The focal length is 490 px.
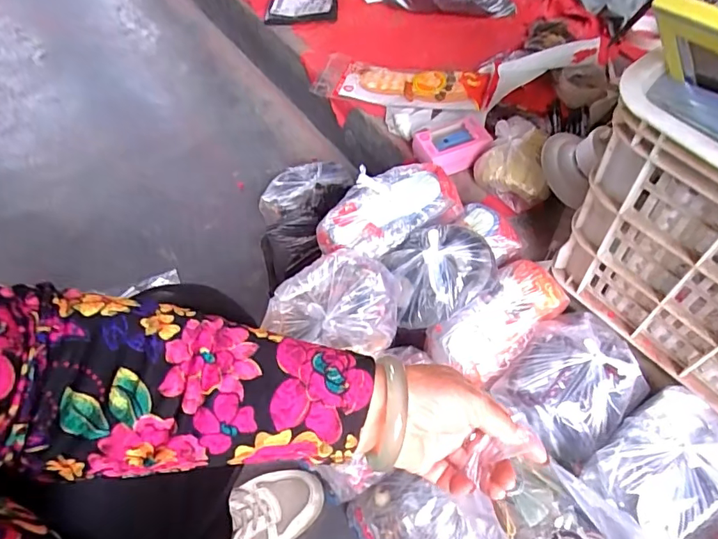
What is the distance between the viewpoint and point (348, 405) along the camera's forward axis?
0.306 m

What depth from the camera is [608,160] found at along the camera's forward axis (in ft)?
1.496

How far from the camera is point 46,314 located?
299 millimetres

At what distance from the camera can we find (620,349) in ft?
1.786

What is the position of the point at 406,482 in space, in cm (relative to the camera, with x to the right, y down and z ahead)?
(5.3, 23.5, 53.8)

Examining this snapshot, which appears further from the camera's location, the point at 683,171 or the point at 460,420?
the point at 683,171

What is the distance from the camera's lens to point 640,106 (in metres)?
0.382

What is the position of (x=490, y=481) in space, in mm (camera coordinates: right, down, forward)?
(93, 150, 342)

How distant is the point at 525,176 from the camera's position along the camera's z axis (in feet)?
2.260

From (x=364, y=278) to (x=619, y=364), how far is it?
0.300 meters

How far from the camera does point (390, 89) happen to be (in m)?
0.884

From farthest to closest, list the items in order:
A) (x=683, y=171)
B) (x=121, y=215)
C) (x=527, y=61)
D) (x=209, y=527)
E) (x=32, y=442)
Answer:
1. (x=121, y=215)
2. (x=527, y=61)
3. (x=209, y=527)
4. (x=683, y=171)
5. (x=32, y=442)

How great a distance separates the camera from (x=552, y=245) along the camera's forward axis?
2.201 ft

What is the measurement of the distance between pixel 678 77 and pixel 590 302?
29.4 cm

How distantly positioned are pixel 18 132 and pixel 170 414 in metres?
1.308

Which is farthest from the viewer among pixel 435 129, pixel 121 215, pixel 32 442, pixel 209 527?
pixel 121 215

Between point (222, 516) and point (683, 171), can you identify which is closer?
point (683, 171)

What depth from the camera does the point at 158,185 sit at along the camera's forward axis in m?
1.135

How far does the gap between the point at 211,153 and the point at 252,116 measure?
16.5 centimetres

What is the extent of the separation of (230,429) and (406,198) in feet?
1.373

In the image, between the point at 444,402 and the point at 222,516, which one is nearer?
the point at 444,402

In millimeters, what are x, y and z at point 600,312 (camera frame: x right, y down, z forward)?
(306, 54, 602)

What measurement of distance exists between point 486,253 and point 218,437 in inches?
15.82
